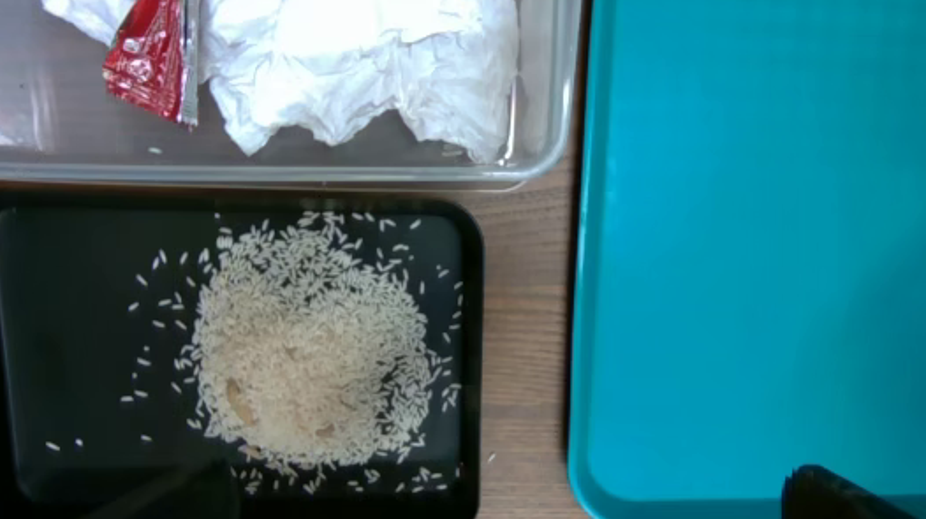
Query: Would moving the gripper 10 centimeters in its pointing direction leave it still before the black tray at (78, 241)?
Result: Yes.
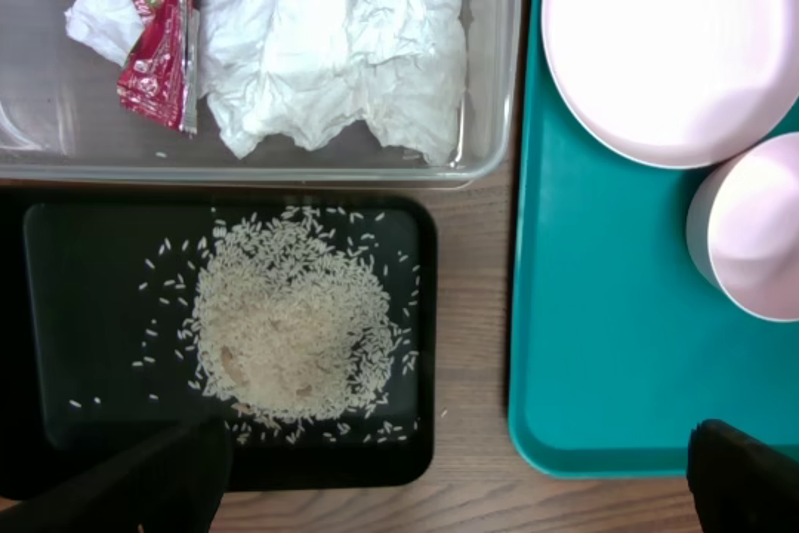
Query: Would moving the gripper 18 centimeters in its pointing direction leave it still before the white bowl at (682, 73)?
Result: Yes.
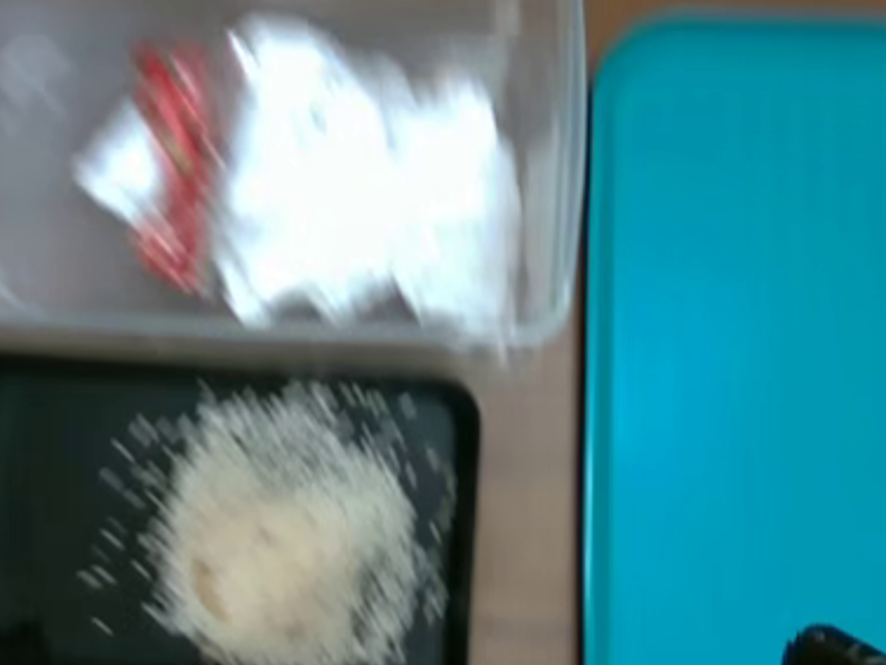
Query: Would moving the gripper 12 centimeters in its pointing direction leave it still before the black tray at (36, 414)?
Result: Yes.
